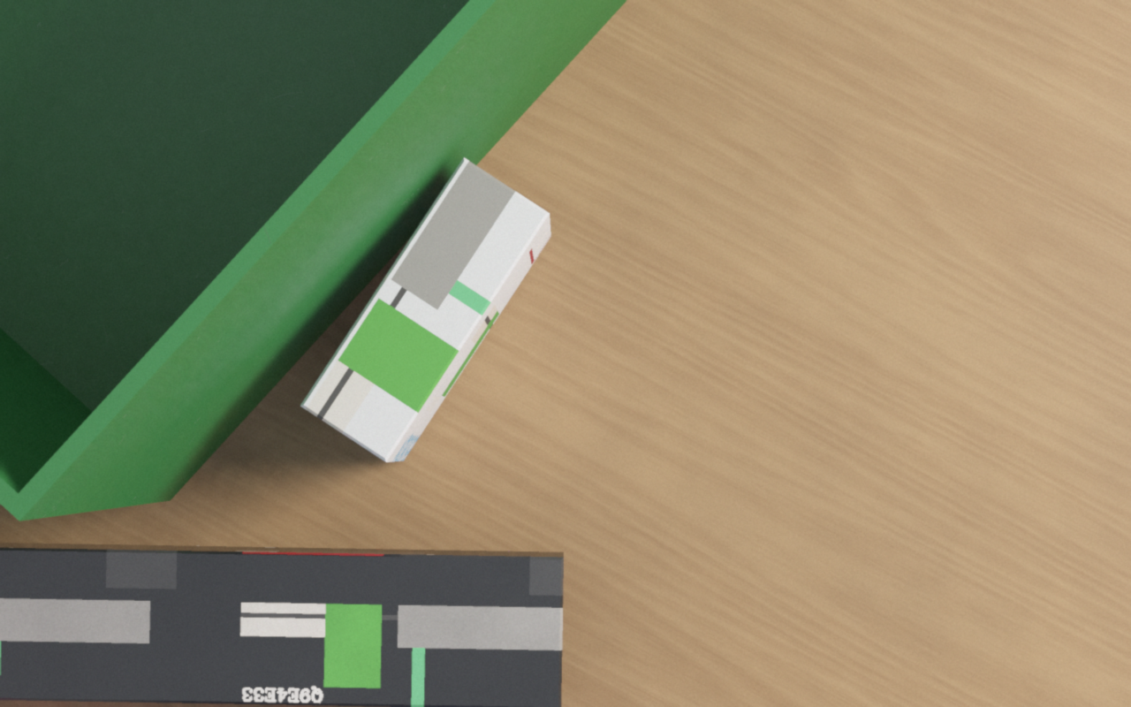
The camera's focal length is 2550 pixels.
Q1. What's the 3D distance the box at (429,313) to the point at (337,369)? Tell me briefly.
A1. Straight line: 3.0 centimetres.

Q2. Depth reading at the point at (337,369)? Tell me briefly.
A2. 71.6 centimetres from the camera.

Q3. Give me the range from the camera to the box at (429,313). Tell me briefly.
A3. Roughly 71.7 centimetres from the viewpoint.

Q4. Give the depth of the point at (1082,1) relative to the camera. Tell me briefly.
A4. 80.0 centimetres from the camera.

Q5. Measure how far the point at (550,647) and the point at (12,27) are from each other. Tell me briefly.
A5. Close to 25.6 centimetres.

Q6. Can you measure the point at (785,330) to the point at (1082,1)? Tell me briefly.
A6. Approximately 13.9 centimetres.

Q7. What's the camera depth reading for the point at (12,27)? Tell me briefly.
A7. 79.7 centimetres from the camera.

